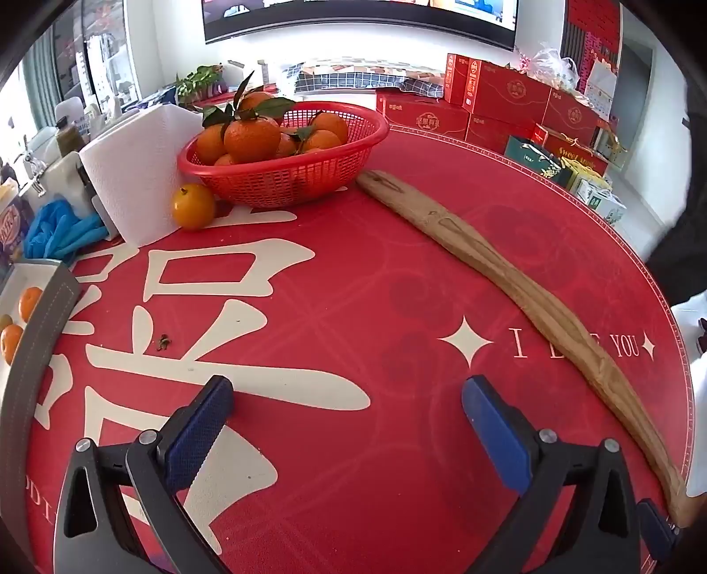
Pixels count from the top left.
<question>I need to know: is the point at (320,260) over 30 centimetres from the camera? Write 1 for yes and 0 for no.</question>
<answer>0</answer>
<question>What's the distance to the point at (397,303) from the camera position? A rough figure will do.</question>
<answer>14 centimetres</answer>
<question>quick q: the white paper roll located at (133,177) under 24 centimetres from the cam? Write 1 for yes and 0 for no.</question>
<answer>1</answer>
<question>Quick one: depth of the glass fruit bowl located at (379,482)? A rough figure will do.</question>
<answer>I can't find the glass fruit bowl in this picture.</answer>
